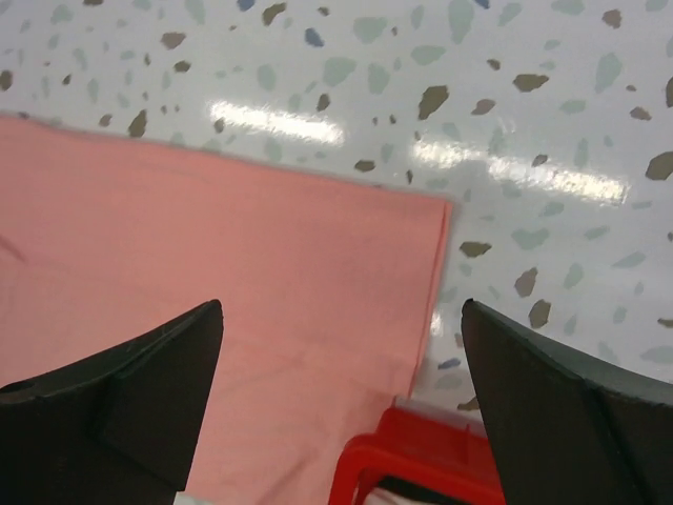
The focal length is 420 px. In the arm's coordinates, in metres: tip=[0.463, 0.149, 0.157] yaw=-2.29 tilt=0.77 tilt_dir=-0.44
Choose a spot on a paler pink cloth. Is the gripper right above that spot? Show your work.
Paler pink cloth: at (124, 231)
Where the gripper would land: (398, 255)
Gap right in the picture ≈ -0.231 m
Gap up in the picture ≈ 0.012 m
Picture right, in the arm's axes = (cos(yaw), sin(yaw)) = (cos(-2.29), sin(-2.29)) = (-0.659, -0.752)
Picture up, in the arm's axes = (-sin(yaw), cos(yaw)) = (0.752, -0.659)
Move = gap right * picture right + gap up * picture up = -0.231 * (-0.659, -0.752) + 0.012 * (0.752, -0.659) = (0.161, 0.166) m
Target = tip + move = (0.463, 0.149) + (0.161, 0.166) = (0.624, 0.315) m
Distance to move = sqrt(0.161^2 + 0.166^2) = 0.231 m
Lined up (within 0.02 m)? 0.231 >= 0.02, so no
